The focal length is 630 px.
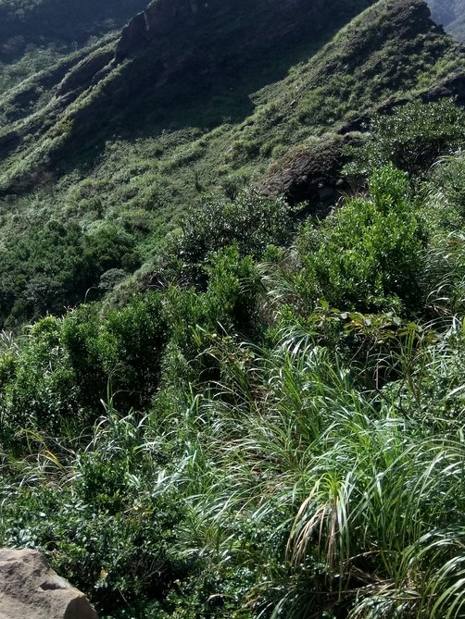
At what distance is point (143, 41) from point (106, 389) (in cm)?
4508

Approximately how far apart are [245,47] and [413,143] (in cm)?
3569

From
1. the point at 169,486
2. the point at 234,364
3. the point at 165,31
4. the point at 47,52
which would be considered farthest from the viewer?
the point at 47,52

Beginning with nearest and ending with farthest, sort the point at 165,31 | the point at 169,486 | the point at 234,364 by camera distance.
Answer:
1. the point at 169,486
2. the point at 234,364
3. the point at 165,31

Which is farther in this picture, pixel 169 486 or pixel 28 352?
pixel 28 352

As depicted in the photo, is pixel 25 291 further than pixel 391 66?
No

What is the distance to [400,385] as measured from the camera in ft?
12.0

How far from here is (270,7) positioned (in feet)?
145

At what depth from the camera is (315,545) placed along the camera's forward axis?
2.82 metres

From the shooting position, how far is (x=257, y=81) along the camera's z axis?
39383 millimetres

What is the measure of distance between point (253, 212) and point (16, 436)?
598 centimetres

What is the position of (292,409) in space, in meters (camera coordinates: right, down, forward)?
(0.33, 0.56, 3.70)

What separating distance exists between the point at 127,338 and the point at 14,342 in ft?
7.43

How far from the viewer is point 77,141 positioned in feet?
131

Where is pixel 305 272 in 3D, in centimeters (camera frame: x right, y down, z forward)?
(56, -29, 494)

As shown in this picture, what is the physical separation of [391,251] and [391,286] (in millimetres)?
252

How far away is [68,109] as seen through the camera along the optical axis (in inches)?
1689

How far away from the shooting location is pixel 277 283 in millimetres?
5717

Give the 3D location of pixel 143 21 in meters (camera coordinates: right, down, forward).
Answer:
(-6.64, -21.53, 45.40)

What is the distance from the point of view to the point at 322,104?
3100 cm

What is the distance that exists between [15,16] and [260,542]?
257 feet

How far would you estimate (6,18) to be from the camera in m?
67.8

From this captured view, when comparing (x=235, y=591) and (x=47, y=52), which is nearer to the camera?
(x=235, y=591)
